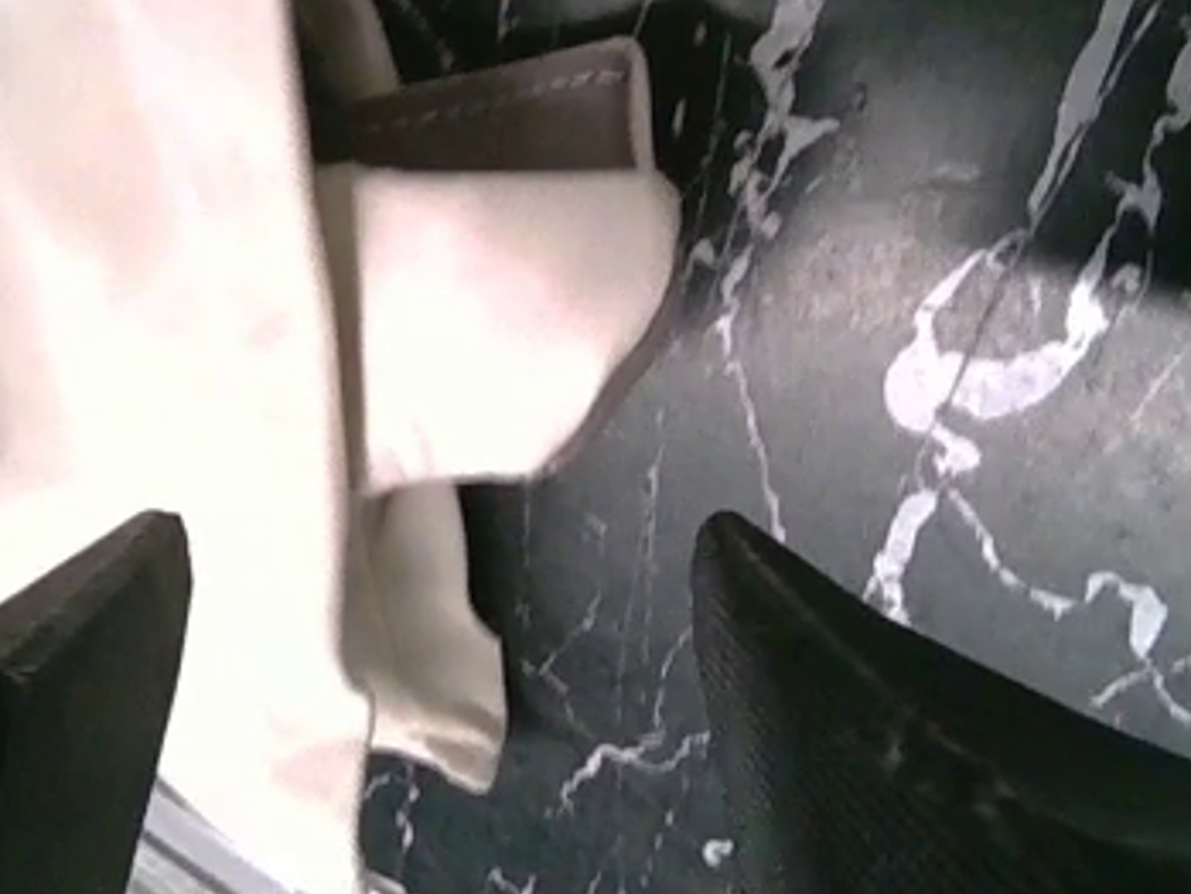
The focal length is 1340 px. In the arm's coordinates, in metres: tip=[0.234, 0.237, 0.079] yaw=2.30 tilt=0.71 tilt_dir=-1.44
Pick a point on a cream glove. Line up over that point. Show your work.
Cream glove: pixel (107, 237)
Where the gripper would land: (577, 430)
Offset right in the picture ≈ -0.095 m
Offset up in the picture ≈ 0.002 m
Picture right, in the arm's axes = (cos(yaw), sin(yaw)) = (cos(2.30), sin(2.30)) = (-0.666, 0.746)
Picture up, in the arm's axes = (-sin(yaw), cos(yaw)) = (-0.746, -0.666)
Move = offset right × picture right + offset up × picture up = -0.095 × (-0.666, 0.746) + 0.002 × (-0.746, -0.666) = (0.062, -0.072) m
New position = tip + move = (0.234, 0.237) + (0.062, -0.072) = (0.296, 0.165) m
Distance to move = √(0.062² + (-0.072)²) = 0.095 m
Lined up already (within 0.02 m)? 0.095 ≥ 0.02, so no
